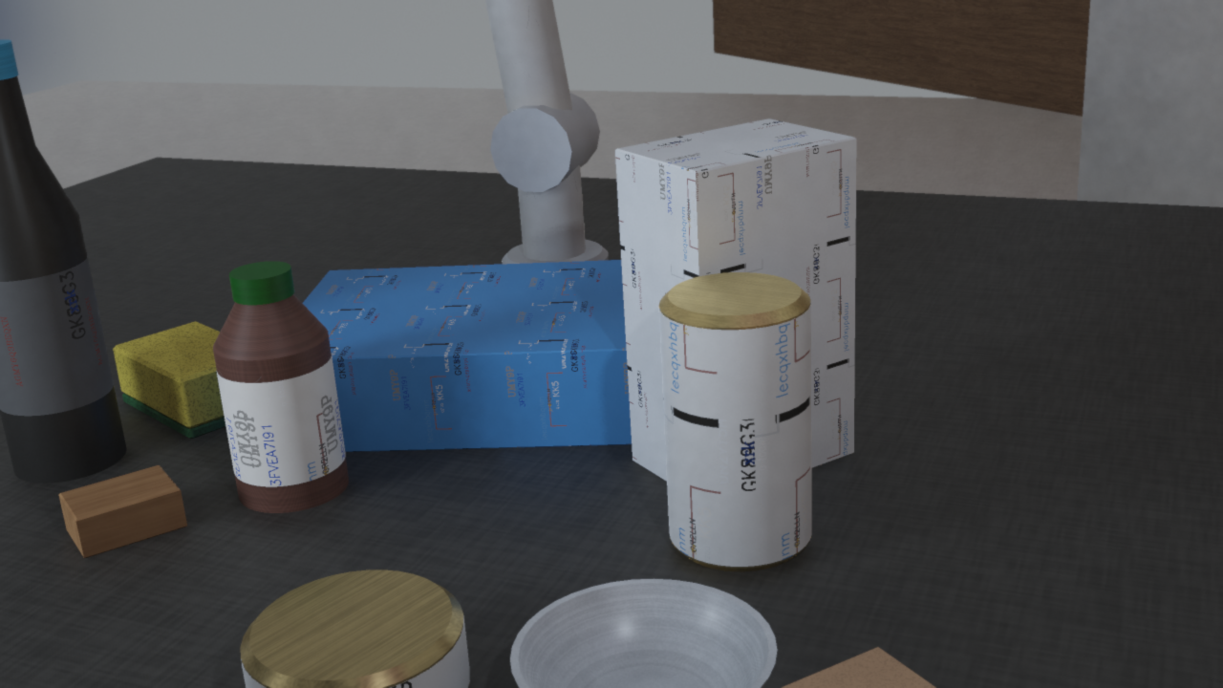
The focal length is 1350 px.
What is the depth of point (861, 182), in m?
3.796
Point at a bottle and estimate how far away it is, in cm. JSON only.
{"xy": [279, 395], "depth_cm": 66.0}
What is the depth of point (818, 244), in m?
0.653
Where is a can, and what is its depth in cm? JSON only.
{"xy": [738, 419], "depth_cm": 57.1}
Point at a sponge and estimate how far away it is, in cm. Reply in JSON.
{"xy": [174, 378], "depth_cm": 76.6}
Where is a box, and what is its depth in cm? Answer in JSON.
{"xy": [478, 355], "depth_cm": 72.0}
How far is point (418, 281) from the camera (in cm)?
84.4
